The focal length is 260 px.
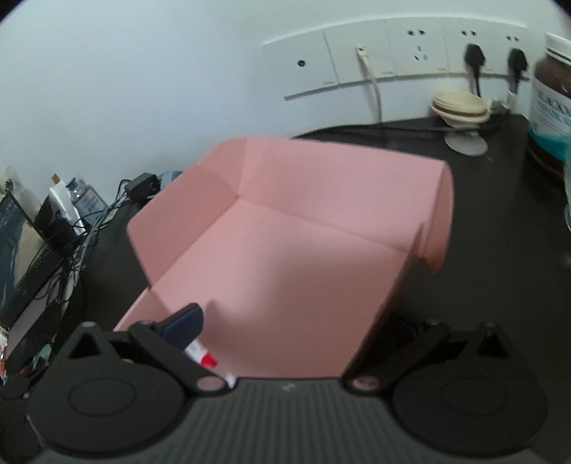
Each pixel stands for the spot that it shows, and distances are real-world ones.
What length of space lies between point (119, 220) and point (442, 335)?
0.539 meters

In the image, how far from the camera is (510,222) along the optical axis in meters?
0.181

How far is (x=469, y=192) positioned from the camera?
0.219m

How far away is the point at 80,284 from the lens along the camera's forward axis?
14.17 inches

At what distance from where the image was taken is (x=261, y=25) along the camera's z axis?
271 mm

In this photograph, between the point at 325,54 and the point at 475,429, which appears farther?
the point at 325,54

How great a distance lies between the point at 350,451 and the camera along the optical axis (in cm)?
3.6

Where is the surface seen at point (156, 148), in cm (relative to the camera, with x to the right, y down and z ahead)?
(-25.9, -18.5, 45.3)

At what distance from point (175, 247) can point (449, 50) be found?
1.392 feet

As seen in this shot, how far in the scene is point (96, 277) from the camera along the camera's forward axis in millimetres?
351

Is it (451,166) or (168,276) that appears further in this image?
(451,166)

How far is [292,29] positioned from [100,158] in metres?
0.498

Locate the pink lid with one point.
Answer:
(303, 250)

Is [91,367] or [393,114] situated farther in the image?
[393,114]

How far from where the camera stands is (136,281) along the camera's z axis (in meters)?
0.305

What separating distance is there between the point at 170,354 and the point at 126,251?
0.367m

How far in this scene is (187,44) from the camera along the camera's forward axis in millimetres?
295

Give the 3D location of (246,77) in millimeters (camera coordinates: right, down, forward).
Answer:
(-61, -247, 338)
